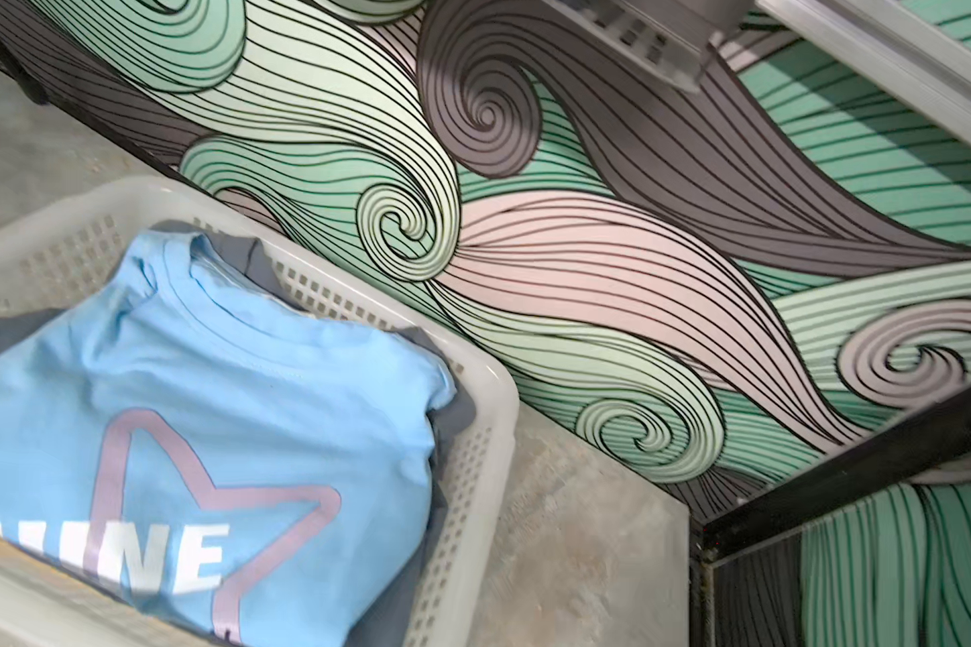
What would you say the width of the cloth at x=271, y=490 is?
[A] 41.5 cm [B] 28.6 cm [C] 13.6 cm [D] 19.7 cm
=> [B] 28.6 cm
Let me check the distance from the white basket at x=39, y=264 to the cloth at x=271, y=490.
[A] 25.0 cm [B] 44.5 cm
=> [A] 25.0 cm
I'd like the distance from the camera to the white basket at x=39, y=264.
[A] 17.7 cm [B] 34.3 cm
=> [B] 34.3 cm
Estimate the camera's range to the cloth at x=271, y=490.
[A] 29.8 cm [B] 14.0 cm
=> [A] 29.8 cm
